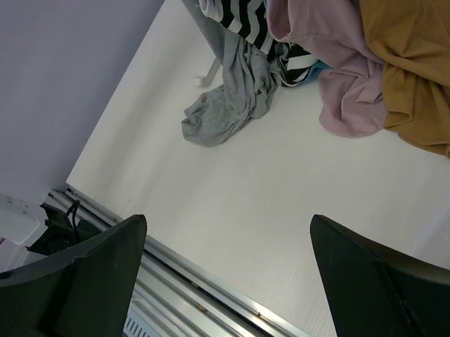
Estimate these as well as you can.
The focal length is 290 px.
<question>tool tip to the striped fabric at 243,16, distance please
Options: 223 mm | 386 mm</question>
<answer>386 mm</answer>
